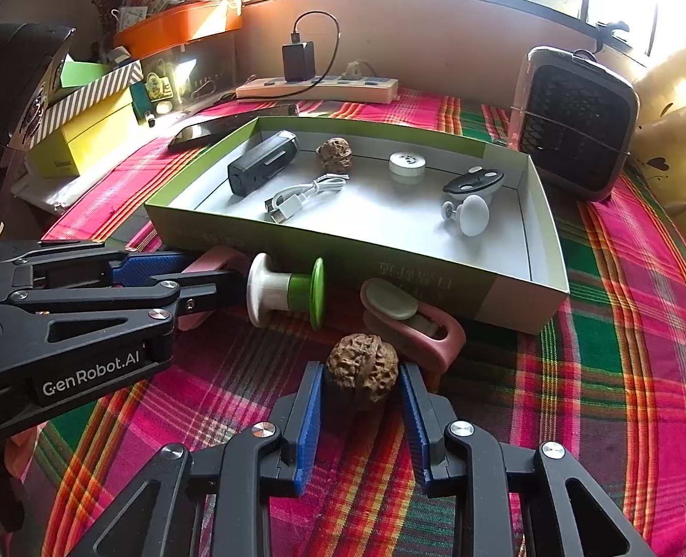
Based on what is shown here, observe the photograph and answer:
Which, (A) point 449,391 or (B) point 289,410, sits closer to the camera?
(B) point 289,410

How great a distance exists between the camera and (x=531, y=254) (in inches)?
6.41

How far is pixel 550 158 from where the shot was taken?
0.212 metres

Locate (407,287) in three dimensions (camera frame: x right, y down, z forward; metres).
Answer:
(0.029, 0.004, 0.136)

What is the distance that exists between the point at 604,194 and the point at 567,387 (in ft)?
0.661

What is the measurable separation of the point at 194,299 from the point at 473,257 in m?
0.149

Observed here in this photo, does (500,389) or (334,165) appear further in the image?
(334,165)

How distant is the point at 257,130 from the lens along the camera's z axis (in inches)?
10.00

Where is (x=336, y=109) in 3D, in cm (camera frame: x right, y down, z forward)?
(-1.1, -21.9, 35.7)

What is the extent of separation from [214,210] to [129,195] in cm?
13.4

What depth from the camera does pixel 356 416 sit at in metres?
0.115

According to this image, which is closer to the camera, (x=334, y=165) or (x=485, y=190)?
(x=485, y=190)

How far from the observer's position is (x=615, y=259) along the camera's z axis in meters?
0.170

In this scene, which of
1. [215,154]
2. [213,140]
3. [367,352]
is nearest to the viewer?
[367,352]

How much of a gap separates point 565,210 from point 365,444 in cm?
24.2

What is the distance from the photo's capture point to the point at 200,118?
39.5 centimetres

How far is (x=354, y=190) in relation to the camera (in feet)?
0.706

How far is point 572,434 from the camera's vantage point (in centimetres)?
9.7

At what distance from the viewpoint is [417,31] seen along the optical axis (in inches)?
15.36

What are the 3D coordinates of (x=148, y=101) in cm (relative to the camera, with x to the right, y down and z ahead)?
(-41.9, -38.1, 48.0)

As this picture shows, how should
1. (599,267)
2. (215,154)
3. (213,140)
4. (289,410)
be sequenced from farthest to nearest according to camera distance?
1. (213,140)
2. (215,154)
3. (599,267)
4. (289,410)

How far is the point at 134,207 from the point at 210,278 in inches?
7.21

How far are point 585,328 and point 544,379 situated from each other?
0.048 m
